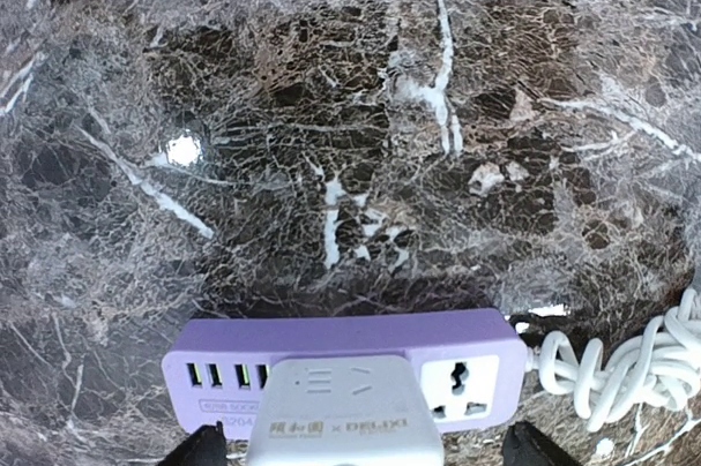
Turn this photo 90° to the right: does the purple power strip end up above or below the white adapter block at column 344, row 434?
Above
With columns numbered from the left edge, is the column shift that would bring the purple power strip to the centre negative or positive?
Positive
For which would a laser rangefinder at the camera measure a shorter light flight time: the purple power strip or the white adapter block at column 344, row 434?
The white adapter block
